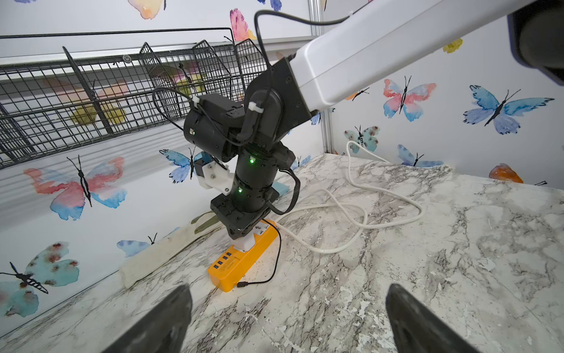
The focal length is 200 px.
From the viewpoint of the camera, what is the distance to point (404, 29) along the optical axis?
0.464ft

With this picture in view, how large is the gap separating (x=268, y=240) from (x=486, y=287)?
0.357 metres

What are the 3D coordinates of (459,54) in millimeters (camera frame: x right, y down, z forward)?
(446, -299, 504)

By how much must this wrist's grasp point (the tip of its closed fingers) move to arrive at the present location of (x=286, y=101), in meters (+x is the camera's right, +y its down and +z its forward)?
(0.002, -0.116, 0.084)

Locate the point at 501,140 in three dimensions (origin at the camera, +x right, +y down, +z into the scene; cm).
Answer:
(55.4, -9.5, 50.5)

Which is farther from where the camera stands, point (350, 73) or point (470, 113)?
point (470, 113)

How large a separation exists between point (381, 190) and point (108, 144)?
66.6 centimetres

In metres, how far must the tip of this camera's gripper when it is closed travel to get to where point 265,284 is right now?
0.283

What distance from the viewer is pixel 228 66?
53.2cm

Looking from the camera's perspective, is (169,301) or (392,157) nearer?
(169,301)

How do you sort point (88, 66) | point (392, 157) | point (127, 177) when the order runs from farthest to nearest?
1. point (392, 157)
2. point (127, 177)
3. point (88, 66)

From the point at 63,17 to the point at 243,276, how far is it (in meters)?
0.545

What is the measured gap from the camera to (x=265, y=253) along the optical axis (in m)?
0.412

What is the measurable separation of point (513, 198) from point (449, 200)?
0.122m

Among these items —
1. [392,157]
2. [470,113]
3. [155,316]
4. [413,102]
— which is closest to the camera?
[155,316]

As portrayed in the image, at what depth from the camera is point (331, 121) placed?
0.857 meters

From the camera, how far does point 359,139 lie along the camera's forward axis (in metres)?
0.792

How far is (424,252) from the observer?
1.158 feet

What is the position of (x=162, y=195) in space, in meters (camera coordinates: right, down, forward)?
(-0.322, 0.038, 0.519)

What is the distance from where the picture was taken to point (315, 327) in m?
0.276

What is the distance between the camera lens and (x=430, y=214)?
0.432 metres

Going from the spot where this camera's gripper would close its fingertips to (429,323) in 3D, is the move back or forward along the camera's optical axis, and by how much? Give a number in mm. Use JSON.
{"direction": "back", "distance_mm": 34}

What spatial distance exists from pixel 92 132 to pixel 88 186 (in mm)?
110

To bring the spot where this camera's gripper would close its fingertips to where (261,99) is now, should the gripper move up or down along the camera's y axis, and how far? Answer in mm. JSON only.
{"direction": "up", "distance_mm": 119}

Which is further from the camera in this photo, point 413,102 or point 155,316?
point 413,102

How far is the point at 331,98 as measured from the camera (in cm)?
16.6

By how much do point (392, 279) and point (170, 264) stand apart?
43.7cm
